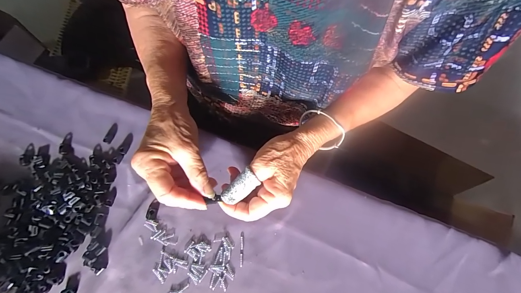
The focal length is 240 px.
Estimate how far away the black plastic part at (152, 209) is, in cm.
31.0
